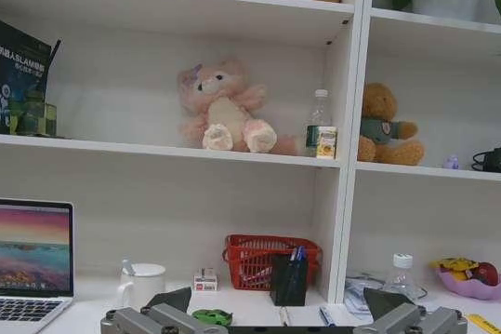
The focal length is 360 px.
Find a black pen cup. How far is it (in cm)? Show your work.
Location: (289, 278)
Edges: (287, 305), (290, 257)
Apparent span = sqrt((290 - 287)**2 + (305 - 257)**2) = 48 px
Actual span ~ 11.4 cm
Depth = focal length * actual span / apparent span = 360 * 11.4 / 48 = 85.5 cm
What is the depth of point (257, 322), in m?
0.747
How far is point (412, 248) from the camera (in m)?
1.146
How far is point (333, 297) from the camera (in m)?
0.886
